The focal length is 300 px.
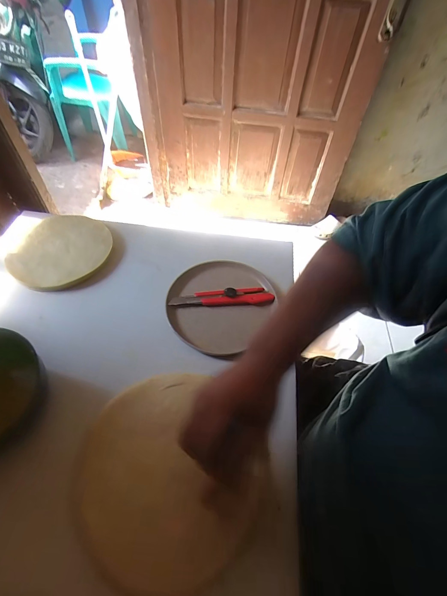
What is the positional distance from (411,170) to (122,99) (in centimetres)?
194.4

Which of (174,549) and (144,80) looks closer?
(174,549)

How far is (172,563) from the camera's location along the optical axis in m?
0.312

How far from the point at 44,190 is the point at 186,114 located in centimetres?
93.3

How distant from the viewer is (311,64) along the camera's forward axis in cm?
110.5

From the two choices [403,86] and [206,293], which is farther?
[403,86]

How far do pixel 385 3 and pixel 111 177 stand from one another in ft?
5.809

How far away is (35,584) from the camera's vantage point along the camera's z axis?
306mm

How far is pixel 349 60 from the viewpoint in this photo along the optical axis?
1.096m

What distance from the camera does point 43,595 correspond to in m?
0.301

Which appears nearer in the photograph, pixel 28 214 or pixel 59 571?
pixel 59 571

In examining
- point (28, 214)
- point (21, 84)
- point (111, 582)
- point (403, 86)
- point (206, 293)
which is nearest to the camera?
point (111, 582)

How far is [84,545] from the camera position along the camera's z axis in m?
0.320

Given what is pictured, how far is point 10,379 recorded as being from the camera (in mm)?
371

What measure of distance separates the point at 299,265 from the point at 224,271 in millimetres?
1426

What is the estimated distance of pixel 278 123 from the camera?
139.2cm

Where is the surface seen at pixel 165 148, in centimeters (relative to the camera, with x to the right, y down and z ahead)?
(-29.5, -75.3, 149.8)

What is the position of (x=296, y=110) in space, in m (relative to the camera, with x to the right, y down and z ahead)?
(0.331, -0.853, 1.352)

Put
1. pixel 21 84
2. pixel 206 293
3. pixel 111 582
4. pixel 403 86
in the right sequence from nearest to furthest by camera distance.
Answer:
pixel 111 582
pixel 206 293
pixel 403 86
pixel 21 84

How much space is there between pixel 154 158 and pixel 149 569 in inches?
66.34

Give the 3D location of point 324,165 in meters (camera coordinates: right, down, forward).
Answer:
(0.520, -0.680, 1.523)

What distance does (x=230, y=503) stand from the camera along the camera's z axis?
1.109 ft

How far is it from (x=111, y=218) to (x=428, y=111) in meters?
1.854
